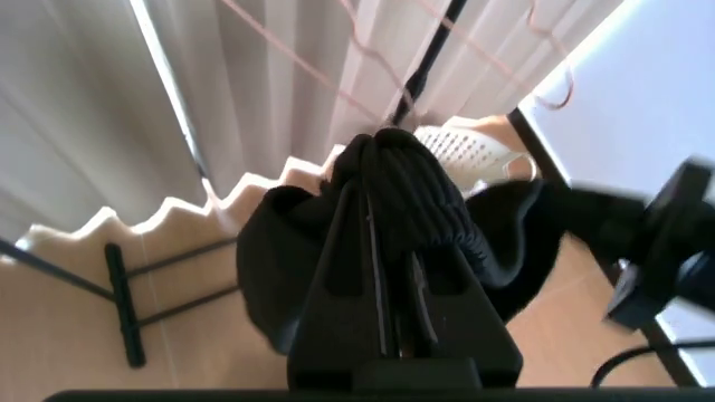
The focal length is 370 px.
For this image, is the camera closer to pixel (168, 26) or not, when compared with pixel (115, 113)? yes
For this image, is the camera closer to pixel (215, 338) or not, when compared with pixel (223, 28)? no
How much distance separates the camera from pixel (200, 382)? Pixel (200, 382) sits 1.094 m from the camera.
